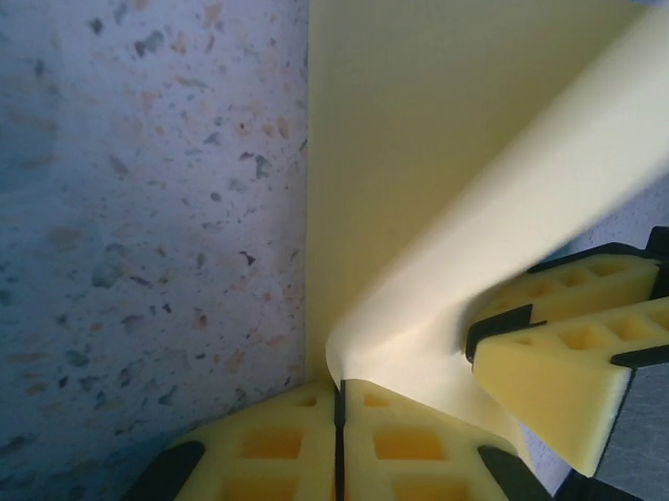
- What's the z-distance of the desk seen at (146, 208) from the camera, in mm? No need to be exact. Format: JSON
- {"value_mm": 55}
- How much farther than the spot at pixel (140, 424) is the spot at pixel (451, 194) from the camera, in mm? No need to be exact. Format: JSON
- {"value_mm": 39}
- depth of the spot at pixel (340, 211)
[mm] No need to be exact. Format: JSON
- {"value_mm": 78}
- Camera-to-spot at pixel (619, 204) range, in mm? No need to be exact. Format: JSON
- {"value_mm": 242}
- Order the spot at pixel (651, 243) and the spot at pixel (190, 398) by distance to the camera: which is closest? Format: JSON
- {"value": "spot at pixel (190, 398)"}
